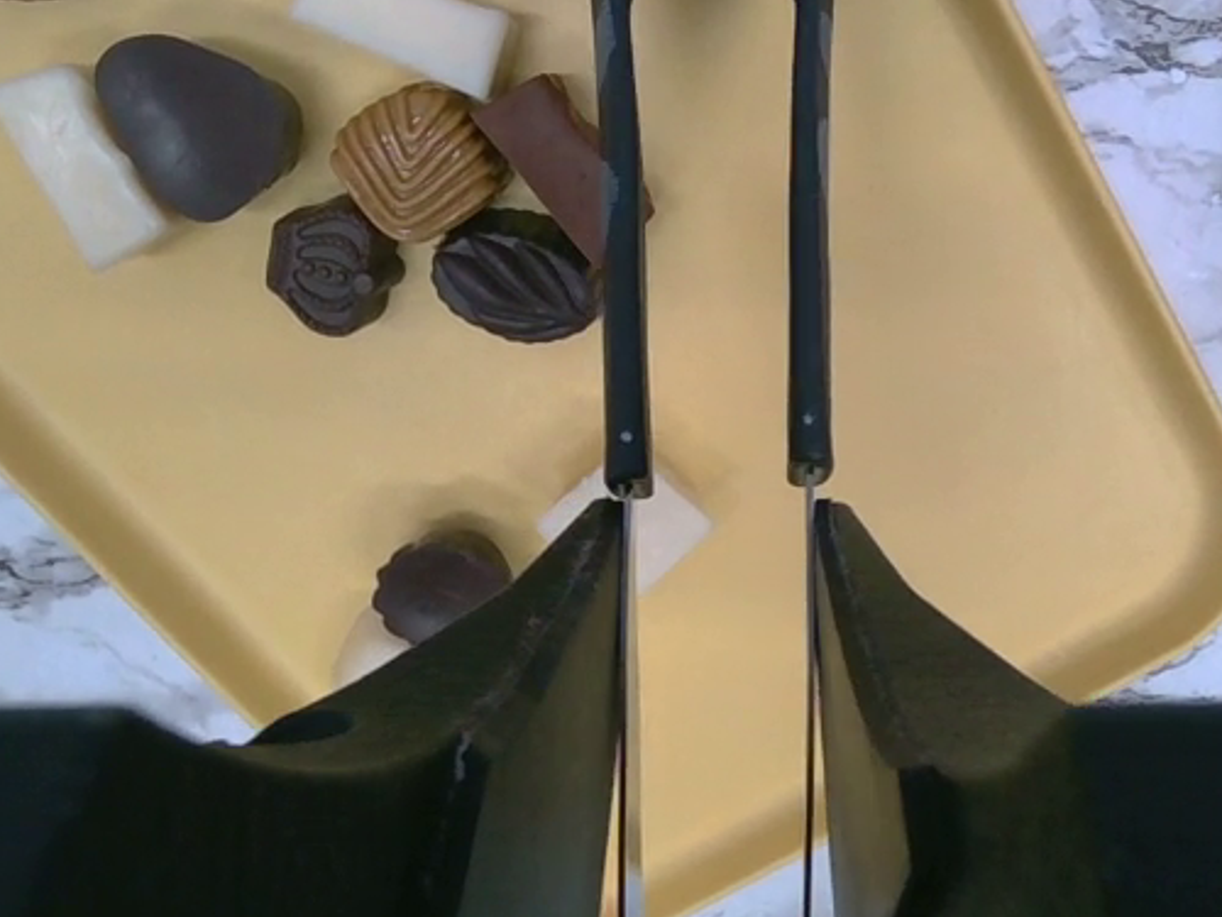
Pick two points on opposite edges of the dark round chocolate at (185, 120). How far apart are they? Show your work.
True span ≈ 2.8 cm
Edges: (133, 162), (249, 69)
Span in the image = √((249 - 133)² + (162 - 69)²) = 149 px
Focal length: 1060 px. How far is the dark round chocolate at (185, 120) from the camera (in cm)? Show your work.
Depth = focal length · true span / span in the image = 1060 · 2.8 / 149 = 19.9 cm
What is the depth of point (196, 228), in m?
0.213
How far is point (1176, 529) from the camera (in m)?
0.246
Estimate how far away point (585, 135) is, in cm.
19.3
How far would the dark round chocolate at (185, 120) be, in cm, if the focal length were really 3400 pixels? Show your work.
Depth = focal length · true span / span in the image = 3400 · 2.8 / 149 = 63.9 cm
